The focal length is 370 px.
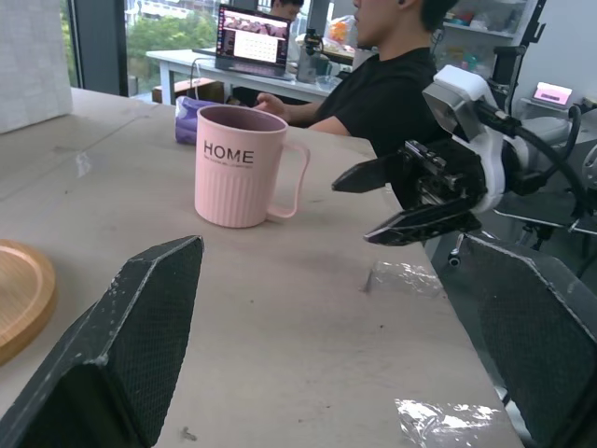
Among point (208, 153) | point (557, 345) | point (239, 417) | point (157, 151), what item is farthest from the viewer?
point (157, 151)

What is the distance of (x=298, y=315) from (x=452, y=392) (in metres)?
0.114

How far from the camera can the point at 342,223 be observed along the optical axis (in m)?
0.402

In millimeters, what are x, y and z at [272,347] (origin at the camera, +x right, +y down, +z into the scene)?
(-17, 80, 241)

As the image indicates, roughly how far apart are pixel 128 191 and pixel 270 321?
22.5cm

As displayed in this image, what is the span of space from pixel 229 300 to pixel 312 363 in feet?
0.254

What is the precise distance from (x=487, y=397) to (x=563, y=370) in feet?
0.681

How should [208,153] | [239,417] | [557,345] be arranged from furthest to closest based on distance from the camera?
[208,153] > [239,417] > [557,345]

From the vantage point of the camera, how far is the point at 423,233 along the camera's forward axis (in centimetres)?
28.4

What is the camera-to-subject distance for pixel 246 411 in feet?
0.654

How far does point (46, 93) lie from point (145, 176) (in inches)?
8.87

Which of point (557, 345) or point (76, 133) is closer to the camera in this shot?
point (557, 345)

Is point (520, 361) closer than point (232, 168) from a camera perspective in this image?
Yes

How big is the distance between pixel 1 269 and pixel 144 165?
0.739ft

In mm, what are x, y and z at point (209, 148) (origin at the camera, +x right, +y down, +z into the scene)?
(-78, -66, 319)

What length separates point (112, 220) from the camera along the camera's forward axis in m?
0.333

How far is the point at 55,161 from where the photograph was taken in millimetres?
414

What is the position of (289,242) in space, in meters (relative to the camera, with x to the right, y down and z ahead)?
(-0.010, 0.017, 0.354)

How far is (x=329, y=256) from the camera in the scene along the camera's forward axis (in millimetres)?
344

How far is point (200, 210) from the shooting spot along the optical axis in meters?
0.358

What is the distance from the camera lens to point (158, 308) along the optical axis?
7.2 centimetres

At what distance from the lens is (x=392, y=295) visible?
31.0 cm

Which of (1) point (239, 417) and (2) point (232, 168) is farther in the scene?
(2) point (232, 168)
